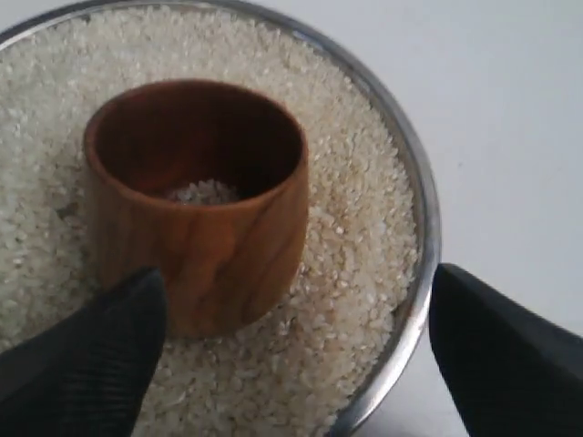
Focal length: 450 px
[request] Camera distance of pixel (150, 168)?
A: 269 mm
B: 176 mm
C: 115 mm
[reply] B
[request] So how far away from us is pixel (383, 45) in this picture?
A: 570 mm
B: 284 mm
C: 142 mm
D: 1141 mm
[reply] B
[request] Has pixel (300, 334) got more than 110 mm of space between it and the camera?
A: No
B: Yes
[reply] B
